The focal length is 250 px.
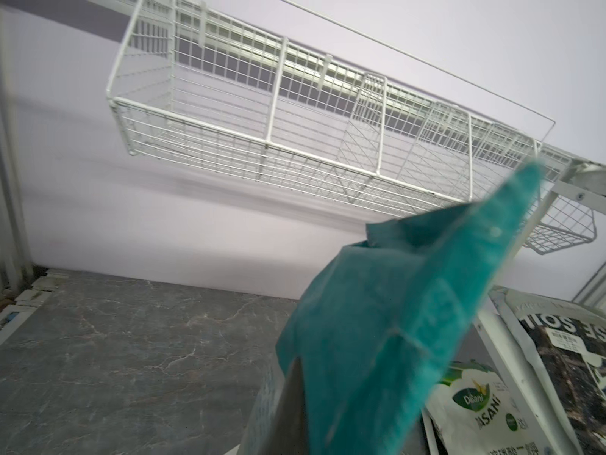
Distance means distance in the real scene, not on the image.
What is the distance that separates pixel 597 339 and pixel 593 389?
0.073 m

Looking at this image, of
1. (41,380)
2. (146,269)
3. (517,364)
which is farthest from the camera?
(146,269)

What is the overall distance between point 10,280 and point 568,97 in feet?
2.972

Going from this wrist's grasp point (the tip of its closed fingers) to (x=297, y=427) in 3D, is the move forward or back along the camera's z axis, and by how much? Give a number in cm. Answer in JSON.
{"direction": "back", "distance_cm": 3.5}

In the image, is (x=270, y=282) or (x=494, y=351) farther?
(x=270, y=282)

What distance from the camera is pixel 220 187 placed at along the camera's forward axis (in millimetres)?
416

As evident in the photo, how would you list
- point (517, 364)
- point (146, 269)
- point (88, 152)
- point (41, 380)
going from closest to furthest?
point (517, 364) → point (41, 380) → point (88, 152) → point (146, 269)

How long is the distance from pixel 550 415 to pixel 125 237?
0.566 m

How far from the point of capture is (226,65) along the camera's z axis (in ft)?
1.042

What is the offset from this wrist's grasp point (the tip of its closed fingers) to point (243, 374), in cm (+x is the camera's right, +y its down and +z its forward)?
(-8.6, 14.3, 26.8)

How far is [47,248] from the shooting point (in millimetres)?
419

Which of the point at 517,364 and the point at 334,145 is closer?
the point at 517,364

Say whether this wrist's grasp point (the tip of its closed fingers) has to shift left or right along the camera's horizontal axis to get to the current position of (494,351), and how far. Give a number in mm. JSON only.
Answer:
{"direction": "right", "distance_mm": 212}

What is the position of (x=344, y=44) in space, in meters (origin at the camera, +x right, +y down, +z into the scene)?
(0.055, -0.226, 0.333)

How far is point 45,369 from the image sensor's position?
0.308 metres

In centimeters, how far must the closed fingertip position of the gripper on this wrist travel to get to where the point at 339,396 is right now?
3.0

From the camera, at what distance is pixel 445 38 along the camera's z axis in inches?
13.20

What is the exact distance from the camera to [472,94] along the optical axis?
37.2 centimetres

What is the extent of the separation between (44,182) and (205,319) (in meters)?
0.296

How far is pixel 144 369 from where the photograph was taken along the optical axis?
33.6cm

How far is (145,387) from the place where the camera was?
319 millimetres

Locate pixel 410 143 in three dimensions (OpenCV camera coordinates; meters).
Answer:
(0.179, -0.130, 0.415)

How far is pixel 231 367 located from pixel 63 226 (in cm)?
32.9

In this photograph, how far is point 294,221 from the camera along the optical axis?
0.456 meters

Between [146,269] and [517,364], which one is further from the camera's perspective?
[146,269]

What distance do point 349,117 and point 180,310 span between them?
39.1 centimetres

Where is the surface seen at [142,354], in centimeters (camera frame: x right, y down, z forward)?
(-21.2, 15.7, 34.9)
